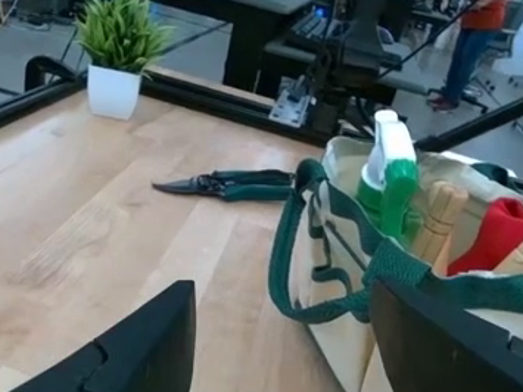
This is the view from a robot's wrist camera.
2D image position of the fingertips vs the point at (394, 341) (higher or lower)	higher
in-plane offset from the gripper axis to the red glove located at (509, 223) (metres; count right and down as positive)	(0.158, 0.052)
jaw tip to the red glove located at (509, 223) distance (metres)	0.244
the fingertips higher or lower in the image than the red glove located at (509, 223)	lower
